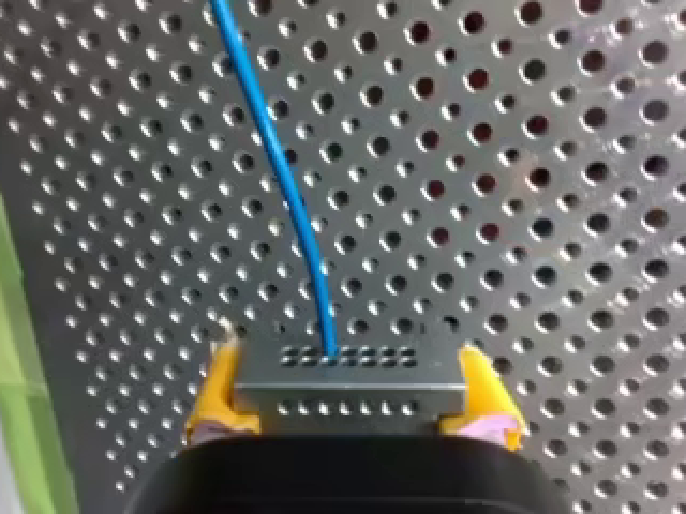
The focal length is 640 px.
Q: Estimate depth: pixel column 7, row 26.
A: It's roughly 28.9 cm from the lens.
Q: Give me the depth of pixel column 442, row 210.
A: It's about 26.4 cm away.
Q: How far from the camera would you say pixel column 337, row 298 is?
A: I'd say 28.7 cm.
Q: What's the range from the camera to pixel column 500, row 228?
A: 26.0 cm from the camera.
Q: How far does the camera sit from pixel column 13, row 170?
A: It's roughly 31.2 cm from the lens.
